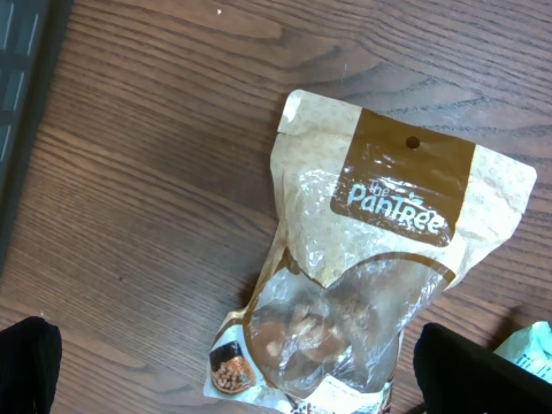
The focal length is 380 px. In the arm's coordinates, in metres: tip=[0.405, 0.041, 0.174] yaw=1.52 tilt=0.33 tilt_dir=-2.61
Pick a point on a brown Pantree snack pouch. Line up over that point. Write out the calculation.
Brown Pantree snack pouch: at (401, 200)
Where the gripper would land: (277, 217)
Gap right in the picture ~ 0.071 m
Gap up in the picture ~ 0.018 m
Picture right, in the arm's axes = (cos(yaw), sin(yaw)) = (cos(1.52), sin(1.52)) = (0.051, 0.999)
Picture up, in the arm's axes = (-sin(yaw), cos(yaw)) = (-0.999, 0.051)
Move = gap right * picture right + gap up * picture up = 0.071 * (0.051, 0.999) + 0.018 * (-0.999, 0.051) = (-0.014, 0.072) m
Goal = tip + move = (0.405, 0.041) + (-0.014, 0.072) = (0.391, 0.113) m
Length of the move = sqrt((-0.014)**2 + 0.072**2) = 0.073 m
Lined up already (within 0.02 m)? 0.073 >= 0.02, so no
